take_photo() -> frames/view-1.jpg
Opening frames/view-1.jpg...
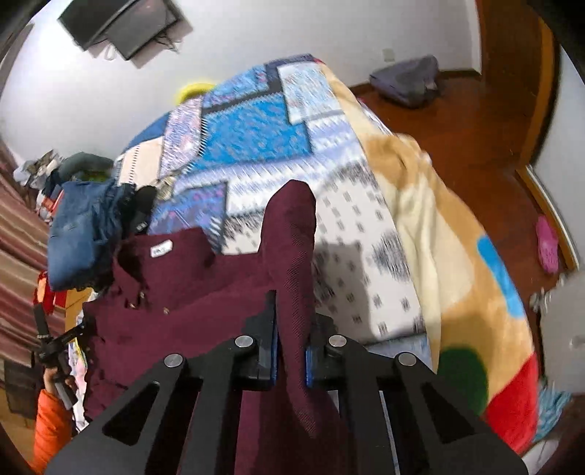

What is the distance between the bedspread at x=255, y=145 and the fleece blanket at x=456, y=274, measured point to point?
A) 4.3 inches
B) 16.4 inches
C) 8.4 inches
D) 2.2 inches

B)

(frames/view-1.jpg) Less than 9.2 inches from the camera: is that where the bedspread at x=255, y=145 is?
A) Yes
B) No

B)

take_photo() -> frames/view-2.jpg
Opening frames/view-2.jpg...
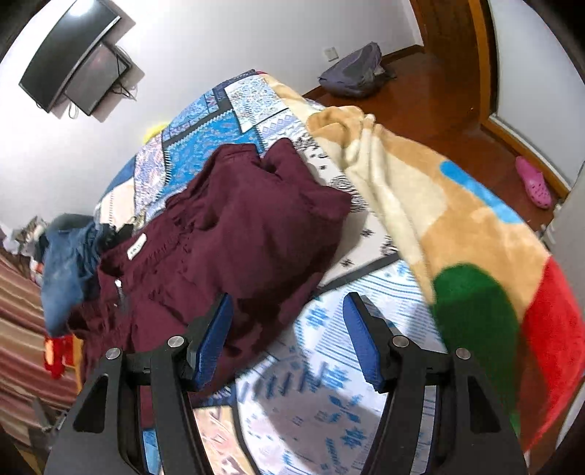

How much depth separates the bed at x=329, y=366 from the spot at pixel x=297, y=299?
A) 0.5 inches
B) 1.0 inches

B)

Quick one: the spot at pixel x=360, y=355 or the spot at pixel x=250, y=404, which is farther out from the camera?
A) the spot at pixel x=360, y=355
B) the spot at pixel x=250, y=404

B)

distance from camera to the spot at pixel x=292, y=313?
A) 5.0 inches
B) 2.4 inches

A)

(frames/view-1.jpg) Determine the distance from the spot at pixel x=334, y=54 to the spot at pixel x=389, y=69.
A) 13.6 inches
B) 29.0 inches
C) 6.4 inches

A)

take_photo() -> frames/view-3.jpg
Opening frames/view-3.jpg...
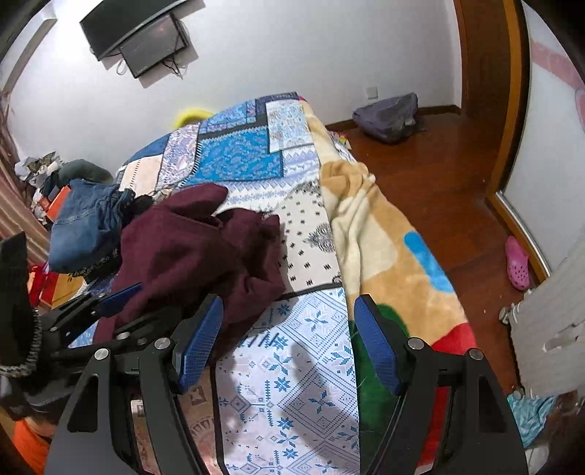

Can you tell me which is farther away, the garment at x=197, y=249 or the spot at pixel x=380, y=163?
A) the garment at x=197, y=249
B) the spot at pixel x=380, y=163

B)

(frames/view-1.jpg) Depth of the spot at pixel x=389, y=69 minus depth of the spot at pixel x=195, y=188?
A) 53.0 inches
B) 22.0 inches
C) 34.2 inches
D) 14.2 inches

B)

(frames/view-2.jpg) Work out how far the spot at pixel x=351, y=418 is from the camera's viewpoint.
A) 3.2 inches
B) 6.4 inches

A)

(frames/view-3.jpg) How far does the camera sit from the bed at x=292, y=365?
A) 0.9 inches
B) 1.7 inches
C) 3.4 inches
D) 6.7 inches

D)

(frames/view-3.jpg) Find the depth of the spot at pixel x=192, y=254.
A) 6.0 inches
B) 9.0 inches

A)

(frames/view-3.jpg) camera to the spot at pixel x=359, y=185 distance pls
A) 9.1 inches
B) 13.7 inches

B)

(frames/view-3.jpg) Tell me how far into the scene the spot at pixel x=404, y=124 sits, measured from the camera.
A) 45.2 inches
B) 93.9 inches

A)

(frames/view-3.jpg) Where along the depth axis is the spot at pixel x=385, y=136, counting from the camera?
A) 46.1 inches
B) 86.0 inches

A)

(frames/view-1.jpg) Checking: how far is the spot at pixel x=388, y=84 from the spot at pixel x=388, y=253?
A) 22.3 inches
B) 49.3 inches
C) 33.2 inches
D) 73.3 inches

B)

